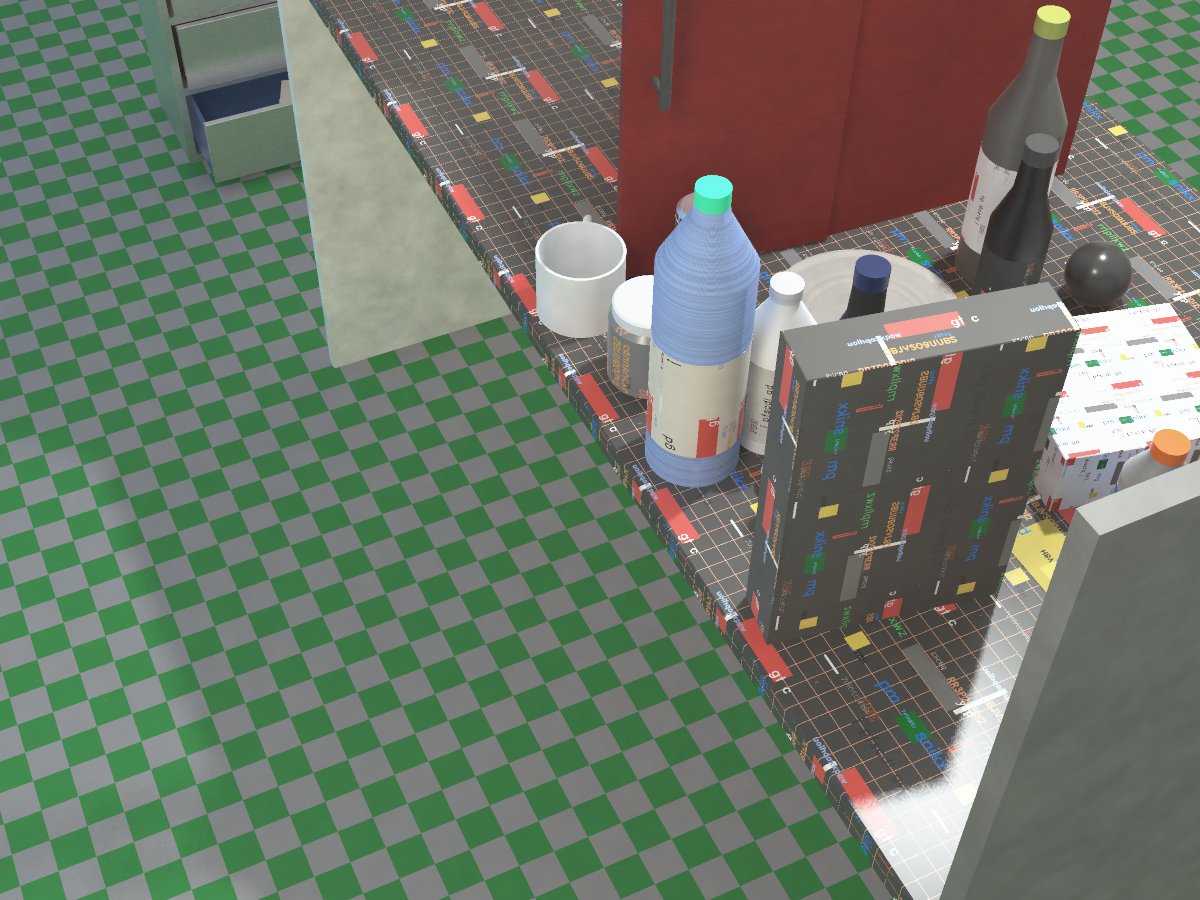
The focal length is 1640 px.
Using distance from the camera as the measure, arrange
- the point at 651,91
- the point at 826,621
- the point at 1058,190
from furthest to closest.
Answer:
the point at 1058,190 > the point at 651,91 > the point at 826,621

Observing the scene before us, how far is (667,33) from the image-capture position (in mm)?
1446

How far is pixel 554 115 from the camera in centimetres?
188.6

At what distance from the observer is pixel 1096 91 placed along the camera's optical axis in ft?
10.734

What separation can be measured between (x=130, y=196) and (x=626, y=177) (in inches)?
65.91

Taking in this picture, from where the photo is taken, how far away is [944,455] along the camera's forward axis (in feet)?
4.124

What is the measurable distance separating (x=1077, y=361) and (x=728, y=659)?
3.027 feet

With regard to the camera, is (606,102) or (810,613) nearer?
(810,613)

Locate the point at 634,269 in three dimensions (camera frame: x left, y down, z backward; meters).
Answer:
(-0.036, -0.186, -1.687)

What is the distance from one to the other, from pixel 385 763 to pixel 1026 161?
3.913 ft

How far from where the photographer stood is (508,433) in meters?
2.611

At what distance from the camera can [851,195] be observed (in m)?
1.717

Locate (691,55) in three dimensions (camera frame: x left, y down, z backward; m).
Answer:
(-0.085, -0.365, -1.514)

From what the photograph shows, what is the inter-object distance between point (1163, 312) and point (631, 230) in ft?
1.710

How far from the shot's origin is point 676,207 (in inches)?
61.81

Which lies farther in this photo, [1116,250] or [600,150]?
[600,150]

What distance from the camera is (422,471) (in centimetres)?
255.3

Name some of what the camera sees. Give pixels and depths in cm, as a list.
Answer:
- box (903, 457): 124.5 cm
- ball (1098, 273): 162.9 cm
